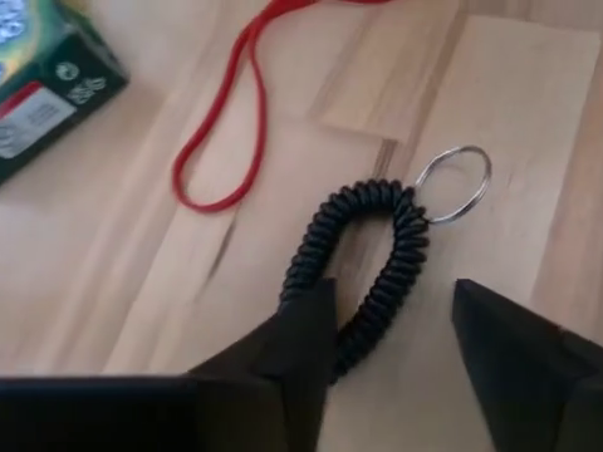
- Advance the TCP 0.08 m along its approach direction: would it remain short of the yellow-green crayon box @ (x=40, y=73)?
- No
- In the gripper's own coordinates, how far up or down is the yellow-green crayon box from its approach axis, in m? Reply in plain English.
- The yellow-green crayon box is 0.058 m up.
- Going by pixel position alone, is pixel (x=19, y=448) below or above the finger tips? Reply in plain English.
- In the image, pixel (x=19, y=448) is below the finger tips.
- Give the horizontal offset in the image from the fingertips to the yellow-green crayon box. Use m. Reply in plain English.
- For the yellow-green crayon box: 0.113 m to the left.
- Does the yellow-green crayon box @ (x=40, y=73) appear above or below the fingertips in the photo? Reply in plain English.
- The yellow-green crayon box @ (x=40, y=73) appears above the fingertips in the photo.
